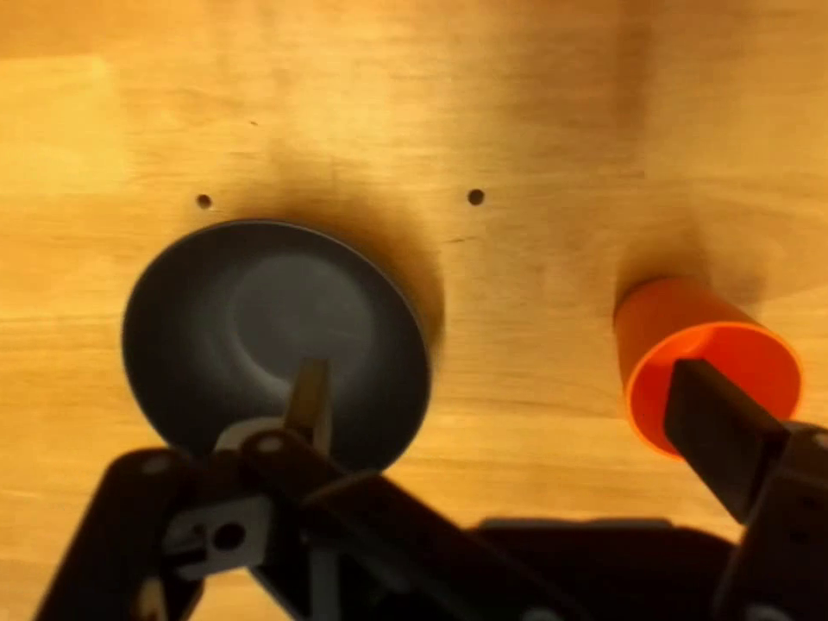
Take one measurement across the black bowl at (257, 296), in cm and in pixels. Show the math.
Actual size ≈ 16.9 cm
Edges: (123, 329), (428, 354)
Apparent size = sqrt((428 - 123)^2 + (354 - 329)^2) = 306 px
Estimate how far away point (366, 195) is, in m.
0.364
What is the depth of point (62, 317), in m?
0.430
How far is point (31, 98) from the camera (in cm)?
37.1
